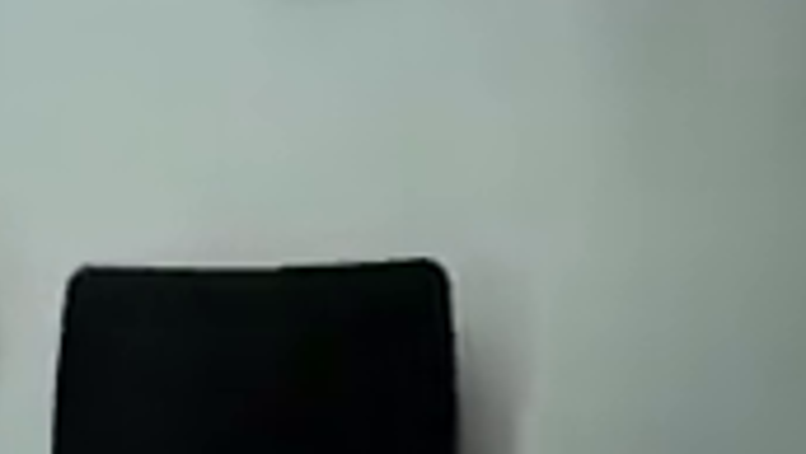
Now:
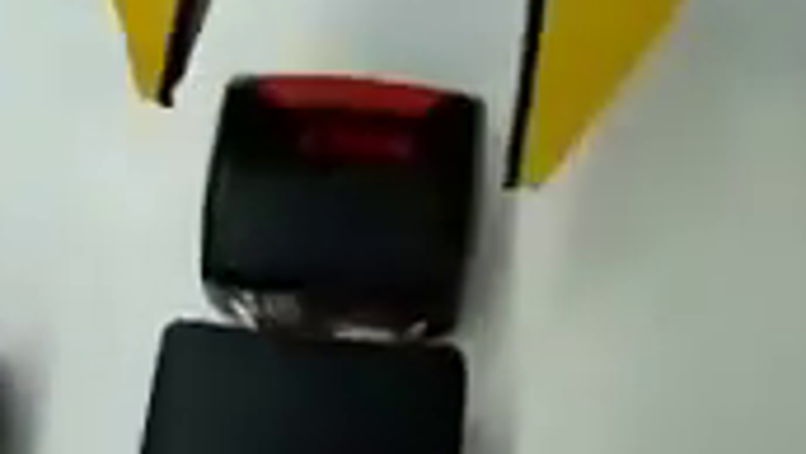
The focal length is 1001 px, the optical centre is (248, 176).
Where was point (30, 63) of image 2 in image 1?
out of view
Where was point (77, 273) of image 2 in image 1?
[14, 224]
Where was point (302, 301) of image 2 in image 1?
moved
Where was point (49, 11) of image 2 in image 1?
out of view
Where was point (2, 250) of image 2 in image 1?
out of view
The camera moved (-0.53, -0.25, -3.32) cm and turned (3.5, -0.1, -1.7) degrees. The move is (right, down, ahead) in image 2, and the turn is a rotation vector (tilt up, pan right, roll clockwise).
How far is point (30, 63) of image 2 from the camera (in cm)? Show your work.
Match in image 1: out of view, so can't triangulate
Depth by eye ≈ 23.0 cm
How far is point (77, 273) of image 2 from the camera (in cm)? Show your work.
Match in image 1: (14, 224)
Lens distortion: small
With the camera's turn undone = (14, 224) rotated by (-3.5, 0.1, 1.7) degrees = (13, 279)
Parallax in x = 13 − 77 = -64 px
Pixels from centre = 13 − 248 = -235 px
Depth = (focal length × move right − pixels from centre × move ahead) ÷ parallax = (1001 × (-0.53) − (-235) × (-3.32)) ÷ (-64) = (-530.53 − 780.2) ÷ (-64) = -1310.73 ÷ (-64) = 20.5 cm
